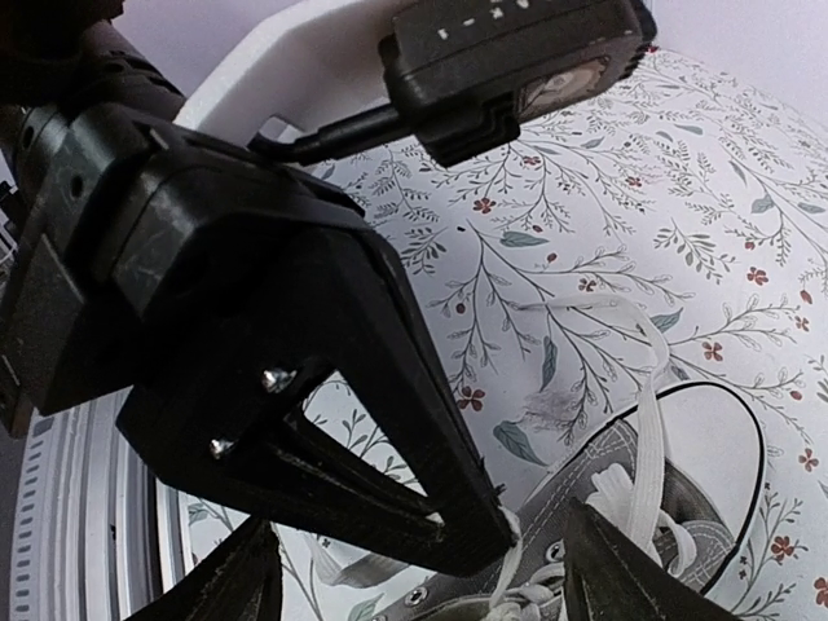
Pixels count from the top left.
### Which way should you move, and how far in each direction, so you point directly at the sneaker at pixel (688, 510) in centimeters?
right 9.4; down 2.9

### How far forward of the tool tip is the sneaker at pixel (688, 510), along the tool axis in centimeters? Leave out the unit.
1.8

